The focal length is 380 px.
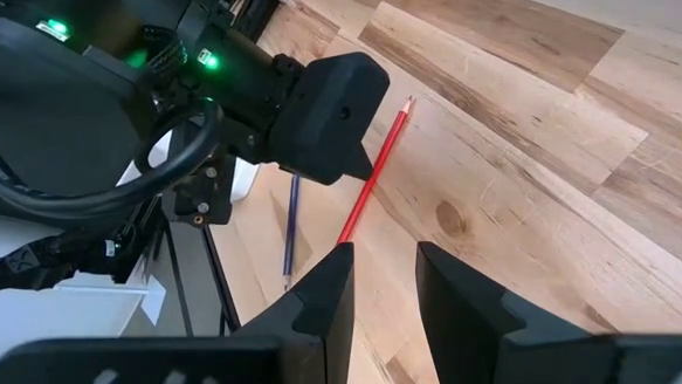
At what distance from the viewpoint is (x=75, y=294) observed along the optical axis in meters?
2.656

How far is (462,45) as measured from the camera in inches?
11.80

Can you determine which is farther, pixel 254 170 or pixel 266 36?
pixel 266 36

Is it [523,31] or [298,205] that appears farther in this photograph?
[298,205]

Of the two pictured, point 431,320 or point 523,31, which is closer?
point 431,320

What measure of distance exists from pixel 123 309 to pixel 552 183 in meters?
3.406

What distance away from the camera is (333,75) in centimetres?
17.3

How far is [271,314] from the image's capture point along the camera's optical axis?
6.6 cm

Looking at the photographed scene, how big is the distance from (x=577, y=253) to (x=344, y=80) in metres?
0.159

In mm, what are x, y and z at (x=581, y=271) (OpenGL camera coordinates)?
(132, -43, -202)

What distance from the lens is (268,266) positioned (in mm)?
412

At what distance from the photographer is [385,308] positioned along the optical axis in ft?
0.950

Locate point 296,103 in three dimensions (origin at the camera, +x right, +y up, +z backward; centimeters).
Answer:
(-2.2, 4.3, -18.8)

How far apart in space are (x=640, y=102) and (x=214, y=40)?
0.735 feet

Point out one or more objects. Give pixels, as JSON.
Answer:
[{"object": "red pencil", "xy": [374, 177]}]

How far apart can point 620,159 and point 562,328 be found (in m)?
0.188

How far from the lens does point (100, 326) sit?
9.726 feet

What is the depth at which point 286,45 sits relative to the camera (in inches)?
20.18
